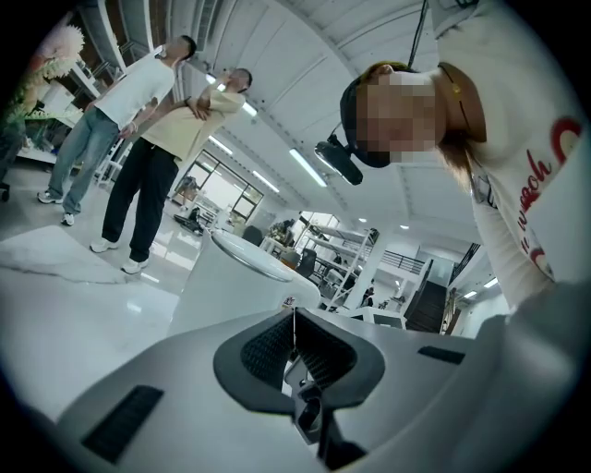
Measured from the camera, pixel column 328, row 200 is 4.75 m away.
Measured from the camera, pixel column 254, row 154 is 4.19 m away.
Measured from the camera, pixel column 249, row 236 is 3.16 m away.
